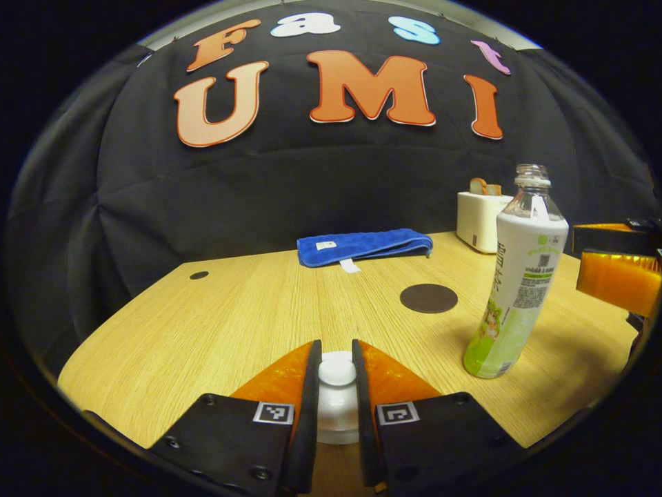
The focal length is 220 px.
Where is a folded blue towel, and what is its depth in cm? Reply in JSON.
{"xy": [365, 246], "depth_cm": 56.9}
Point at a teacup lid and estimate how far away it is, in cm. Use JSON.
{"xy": [338, 373], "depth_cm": 10.7}
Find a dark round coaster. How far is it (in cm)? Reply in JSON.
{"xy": [428, 298], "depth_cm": 33.2}
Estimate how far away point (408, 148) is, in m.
0.525
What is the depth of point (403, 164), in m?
0.548
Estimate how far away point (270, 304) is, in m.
0.372
